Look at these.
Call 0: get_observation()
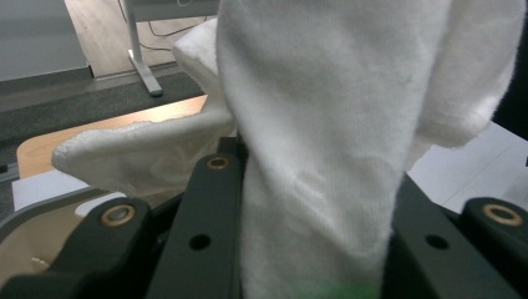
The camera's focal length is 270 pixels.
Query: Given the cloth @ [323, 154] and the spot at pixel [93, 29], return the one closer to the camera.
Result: The cloth @ [323, 154].
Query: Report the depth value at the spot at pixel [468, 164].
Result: About 46.7 cm.
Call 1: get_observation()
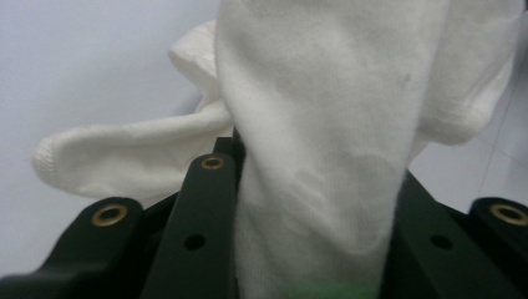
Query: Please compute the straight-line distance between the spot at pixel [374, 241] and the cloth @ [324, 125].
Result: About 2.8 cm.
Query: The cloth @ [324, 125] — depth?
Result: About 6.3 cm.
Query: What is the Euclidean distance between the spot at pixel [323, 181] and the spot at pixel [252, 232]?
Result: About 2.2 cm.
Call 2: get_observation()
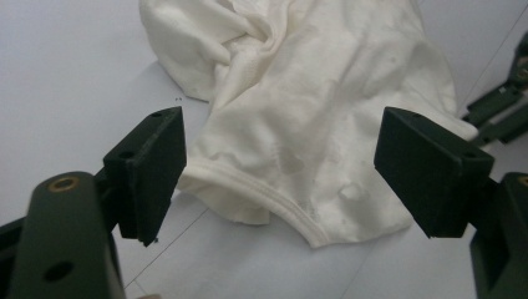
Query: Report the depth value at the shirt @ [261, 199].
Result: About 15.0 cm.
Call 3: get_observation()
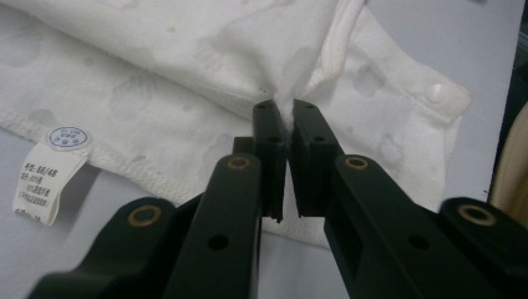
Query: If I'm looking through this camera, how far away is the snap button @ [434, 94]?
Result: About 13.3 cm.
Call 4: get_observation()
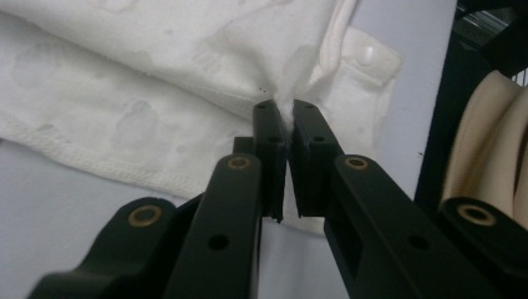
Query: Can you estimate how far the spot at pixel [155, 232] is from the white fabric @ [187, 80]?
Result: About 6.4 cm.
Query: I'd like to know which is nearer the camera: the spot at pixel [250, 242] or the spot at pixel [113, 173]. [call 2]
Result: The spot at pixel [113, 173].
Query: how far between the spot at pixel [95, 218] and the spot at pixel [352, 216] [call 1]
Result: About 5.9 cm.
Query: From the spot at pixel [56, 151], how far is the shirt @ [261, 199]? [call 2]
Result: About 13.5 cm.
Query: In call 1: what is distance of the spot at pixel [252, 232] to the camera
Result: About 6.7 cm.
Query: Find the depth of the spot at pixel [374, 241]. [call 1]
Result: About 6.0 cm.
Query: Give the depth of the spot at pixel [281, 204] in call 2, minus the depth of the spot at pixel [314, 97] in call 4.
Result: 3.7 cm.
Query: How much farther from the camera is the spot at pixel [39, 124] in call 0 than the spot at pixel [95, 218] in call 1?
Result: 114.5 cm.
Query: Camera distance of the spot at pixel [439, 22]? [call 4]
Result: About 15.8 cm.
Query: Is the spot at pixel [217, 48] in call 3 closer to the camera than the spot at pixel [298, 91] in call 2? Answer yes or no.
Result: Yes.
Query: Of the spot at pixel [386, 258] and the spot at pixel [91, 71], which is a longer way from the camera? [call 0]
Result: The spot at pixel [91, 71].
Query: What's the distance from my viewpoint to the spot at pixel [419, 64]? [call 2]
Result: About 17.2 cm.
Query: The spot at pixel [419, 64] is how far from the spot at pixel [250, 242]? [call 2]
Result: About 15.4 cm.
